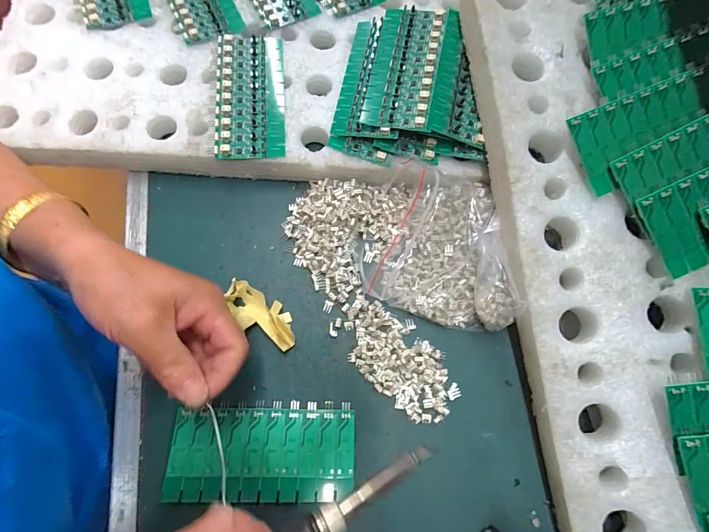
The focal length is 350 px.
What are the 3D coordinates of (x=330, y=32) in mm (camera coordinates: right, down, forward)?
(-25, -246, 372)

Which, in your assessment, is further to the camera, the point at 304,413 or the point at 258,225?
the point at 258,225

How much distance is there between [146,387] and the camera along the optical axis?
291 mm

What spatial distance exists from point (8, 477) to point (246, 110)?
304 millimetres

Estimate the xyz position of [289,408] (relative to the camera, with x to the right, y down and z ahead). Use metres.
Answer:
(-0.053, 0.117, 0.288)

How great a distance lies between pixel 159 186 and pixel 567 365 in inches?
15.20

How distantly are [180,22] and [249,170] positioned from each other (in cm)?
16.9

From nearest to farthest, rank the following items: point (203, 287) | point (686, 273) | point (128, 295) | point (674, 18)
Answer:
point (128, 295)
point (203, 287)
point (686, 273)
point (674, 18)

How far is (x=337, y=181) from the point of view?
0.343m

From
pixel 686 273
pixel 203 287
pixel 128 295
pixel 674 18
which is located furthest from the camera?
pixel 674 18

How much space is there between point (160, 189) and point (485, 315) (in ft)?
1.048

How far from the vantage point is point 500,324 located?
11.67 inches

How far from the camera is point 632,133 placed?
0.265 m

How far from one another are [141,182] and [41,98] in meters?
0.113

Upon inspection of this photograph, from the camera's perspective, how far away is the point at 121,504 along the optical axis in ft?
0.859

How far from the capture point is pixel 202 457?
0.874ft

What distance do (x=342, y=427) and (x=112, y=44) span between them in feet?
1.368

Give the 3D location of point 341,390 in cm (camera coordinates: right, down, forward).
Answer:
(-1.1, 10.5, 29.7)

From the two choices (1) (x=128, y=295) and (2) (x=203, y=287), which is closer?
(1) (x=128, y=295)

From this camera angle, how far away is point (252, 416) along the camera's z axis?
0.923 feet

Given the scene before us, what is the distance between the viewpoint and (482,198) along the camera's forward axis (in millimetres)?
326

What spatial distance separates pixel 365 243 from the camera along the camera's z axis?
0.332 meters

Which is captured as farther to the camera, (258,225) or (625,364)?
(258,225)
